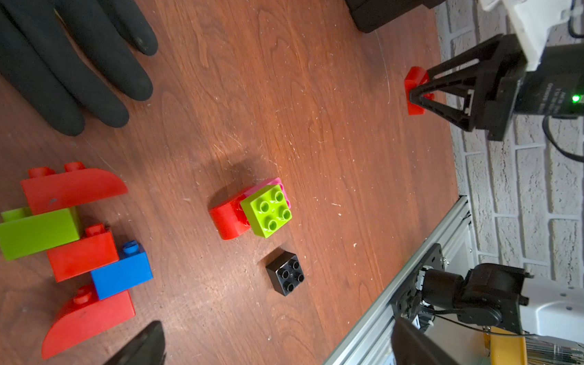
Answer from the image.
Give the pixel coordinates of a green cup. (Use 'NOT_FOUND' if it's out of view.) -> NOT_FOUND
